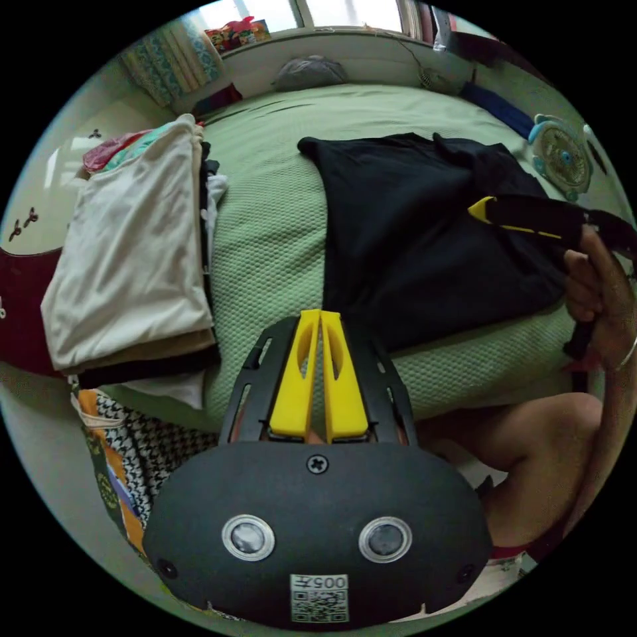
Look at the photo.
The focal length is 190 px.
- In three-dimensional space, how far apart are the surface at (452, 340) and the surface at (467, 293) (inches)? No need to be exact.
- approximately 2 in
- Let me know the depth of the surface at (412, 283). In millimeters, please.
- approximately 169 mm
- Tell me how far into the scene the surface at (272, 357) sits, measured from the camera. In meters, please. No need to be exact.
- approximately 0.09 m
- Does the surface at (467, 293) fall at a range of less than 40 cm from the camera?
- yes
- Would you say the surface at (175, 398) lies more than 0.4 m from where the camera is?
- no
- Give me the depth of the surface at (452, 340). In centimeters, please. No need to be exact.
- approximately 15 cm
